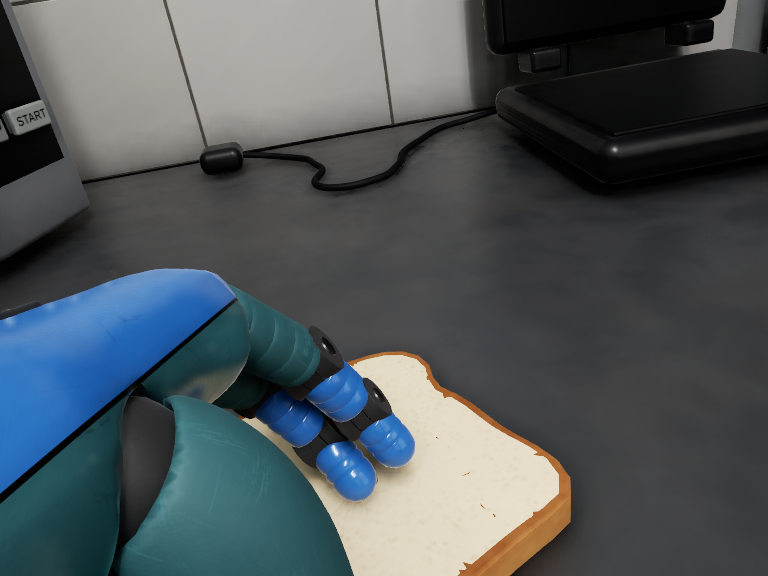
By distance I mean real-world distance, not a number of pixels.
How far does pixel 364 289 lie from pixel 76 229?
306 mm

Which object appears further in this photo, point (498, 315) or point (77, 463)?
point (498, 315)

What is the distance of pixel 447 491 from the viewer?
0.19m

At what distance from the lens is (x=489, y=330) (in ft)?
0.96

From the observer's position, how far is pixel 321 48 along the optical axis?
2.055 ft

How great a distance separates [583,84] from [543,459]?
42.5 centimetres

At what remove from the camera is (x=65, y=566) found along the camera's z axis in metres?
0.06

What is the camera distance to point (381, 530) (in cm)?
18.3

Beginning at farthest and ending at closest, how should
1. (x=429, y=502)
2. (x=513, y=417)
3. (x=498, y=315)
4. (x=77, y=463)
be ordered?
(x=498, y=315) → (x=513, y=417) → (x=429, y=502) → (x=77, y=463)

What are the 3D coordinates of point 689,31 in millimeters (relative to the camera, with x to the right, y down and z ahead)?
(286, -240, 564)

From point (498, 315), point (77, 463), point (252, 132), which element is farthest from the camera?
point (252, 132)

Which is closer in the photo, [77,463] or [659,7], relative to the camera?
[77,463]

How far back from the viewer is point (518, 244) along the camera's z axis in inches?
14.55

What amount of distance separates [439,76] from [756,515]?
0.56 metres

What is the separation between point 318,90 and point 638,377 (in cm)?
50.0

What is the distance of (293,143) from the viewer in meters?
0.67

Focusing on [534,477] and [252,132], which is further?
[252,132]

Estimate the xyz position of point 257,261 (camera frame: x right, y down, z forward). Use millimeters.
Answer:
(-84, -18, 403)

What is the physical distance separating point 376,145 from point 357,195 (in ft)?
0.47

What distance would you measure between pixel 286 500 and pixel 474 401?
171mm

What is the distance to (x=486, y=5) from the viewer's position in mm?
558

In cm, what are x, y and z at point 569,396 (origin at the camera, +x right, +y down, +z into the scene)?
(7.5, 4.4, 24.3)

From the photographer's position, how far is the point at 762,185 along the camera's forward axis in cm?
39.5
